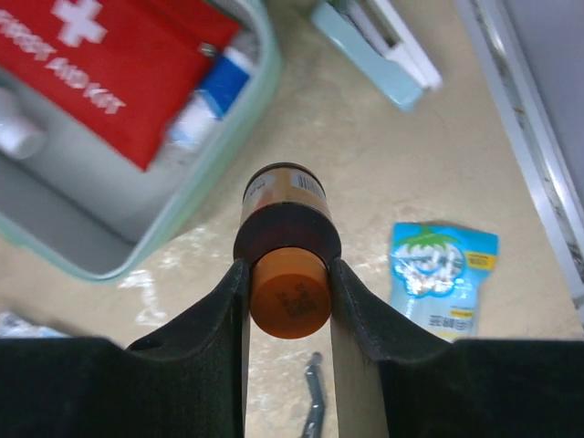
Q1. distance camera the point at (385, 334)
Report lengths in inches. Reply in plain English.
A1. The point at (385, 334) lies at roughly 3.1 inches from the camera.

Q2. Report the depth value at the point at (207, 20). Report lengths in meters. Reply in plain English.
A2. Seen from the camera, the point at (207, 20) lies at a depth of 0.291 meters.

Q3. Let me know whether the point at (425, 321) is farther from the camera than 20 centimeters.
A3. yes

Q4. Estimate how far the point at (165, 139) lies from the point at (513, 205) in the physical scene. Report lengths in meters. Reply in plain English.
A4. A straight line from the point at (513, 205) to the point at (165, 139) would be 0.293 meters long.

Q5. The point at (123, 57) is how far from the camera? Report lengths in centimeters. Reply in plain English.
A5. The distance from the camera to the point at (123, 57) is 29.4 centimeters.

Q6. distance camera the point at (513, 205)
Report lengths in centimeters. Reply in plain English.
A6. The point at (513, 205) appears at a camera distance of 33.4 centimeters.

